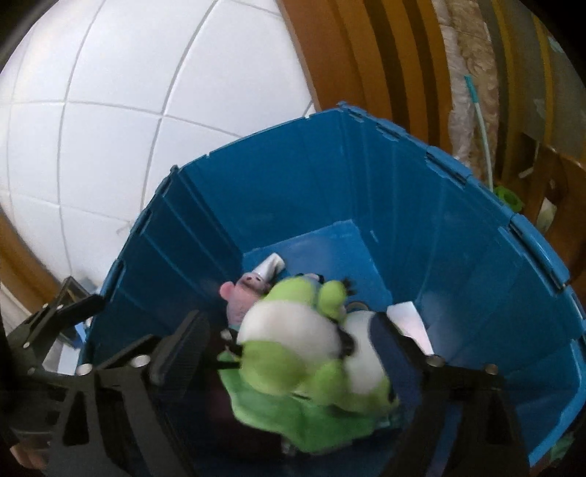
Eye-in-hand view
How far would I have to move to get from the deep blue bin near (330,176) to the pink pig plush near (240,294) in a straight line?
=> 34.2cm.
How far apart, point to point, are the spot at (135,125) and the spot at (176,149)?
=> 17.2cm.
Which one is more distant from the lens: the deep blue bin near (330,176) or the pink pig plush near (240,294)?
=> The deep blue bin.
